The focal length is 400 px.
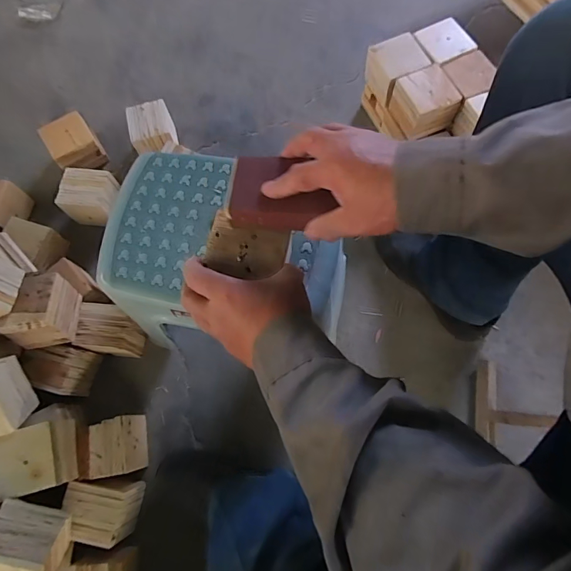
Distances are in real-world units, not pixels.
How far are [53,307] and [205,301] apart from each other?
39.3 cm

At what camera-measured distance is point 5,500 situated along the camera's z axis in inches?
22.84

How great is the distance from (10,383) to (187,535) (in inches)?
14.64

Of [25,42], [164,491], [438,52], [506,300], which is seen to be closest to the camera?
[506,300]

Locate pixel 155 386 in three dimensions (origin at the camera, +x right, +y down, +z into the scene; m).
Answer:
(-0.251, 0.194, 0.776)

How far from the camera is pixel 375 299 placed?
78.0cm

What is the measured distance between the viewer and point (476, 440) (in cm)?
30.4

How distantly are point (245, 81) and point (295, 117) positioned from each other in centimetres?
14.6

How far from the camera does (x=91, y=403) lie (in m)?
0.76

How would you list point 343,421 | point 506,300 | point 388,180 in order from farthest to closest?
point 506,300 → point 388,180 → point 343,421

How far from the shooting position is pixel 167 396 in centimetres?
76.7

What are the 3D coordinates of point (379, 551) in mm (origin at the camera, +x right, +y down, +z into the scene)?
(54, 155, 234)

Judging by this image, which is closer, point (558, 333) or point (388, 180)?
point (388, 180)

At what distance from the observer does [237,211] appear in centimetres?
41.1

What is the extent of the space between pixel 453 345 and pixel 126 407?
63.0cm

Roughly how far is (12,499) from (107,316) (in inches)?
11.79

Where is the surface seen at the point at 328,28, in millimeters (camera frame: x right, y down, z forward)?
(108, -651, 1020)

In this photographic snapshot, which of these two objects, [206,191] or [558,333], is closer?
[206,191]

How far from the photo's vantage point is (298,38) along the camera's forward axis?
1003 millimetres

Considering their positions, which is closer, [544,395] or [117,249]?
[117,249]

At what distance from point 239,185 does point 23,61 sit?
0.98 meters

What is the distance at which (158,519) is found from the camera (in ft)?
2.25

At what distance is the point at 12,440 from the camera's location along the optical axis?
0.60 meters
